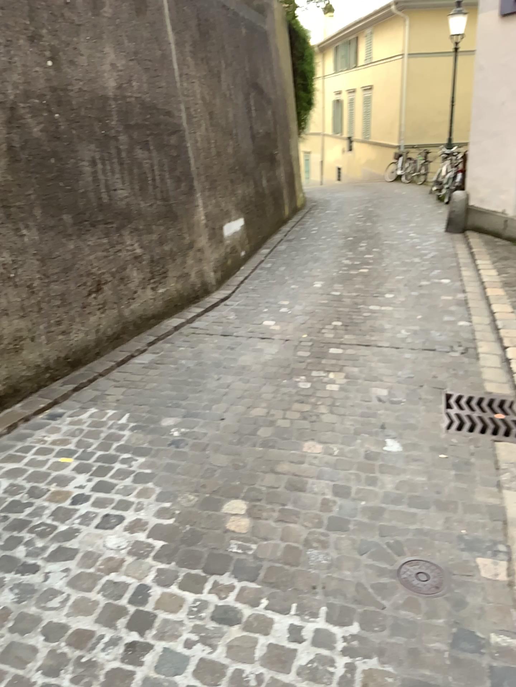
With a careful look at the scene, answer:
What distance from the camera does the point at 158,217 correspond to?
4512 mm

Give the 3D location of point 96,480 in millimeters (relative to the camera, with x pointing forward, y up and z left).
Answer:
(2512, -606, 707)

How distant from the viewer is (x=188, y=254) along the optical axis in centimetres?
497

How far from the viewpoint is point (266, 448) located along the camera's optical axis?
2758 millimetres

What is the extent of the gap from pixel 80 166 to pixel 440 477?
2798mm

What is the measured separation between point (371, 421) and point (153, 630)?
161cm

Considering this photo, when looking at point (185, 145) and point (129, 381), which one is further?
point (185, 145)

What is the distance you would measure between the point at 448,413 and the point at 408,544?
1.13 meters

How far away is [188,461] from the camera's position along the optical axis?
2.65 meters

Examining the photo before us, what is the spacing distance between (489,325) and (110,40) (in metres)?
3.40

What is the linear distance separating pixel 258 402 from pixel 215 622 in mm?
1543

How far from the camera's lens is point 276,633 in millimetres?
1746

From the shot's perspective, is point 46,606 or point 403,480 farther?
point 403,480

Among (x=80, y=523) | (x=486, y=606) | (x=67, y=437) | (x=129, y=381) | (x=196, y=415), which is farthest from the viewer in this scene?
(x=129, y=381)

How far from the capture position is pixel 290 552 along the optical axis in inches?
81.7

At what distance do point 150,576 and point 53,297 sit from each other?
201 cm

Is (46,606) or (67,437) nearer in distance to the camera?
(46,606)

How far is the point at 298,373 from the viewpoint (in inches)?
142

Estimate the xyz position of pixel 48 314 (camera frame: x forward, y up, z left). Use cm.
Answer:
(340, 16, 124)

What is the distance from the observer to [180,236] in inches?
190

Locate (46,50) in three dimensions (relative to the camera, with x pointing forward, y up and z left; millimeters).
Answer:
(3342, 1687, 1237)

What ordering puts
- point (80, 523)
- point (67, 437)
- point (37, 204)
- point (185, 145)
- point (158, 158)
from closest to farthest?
point (80, 523) → point (67, 437) → point (37, 204) → point (158, 158) → point (185, 145)

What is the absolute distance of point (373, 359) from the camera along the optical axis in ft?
12.4
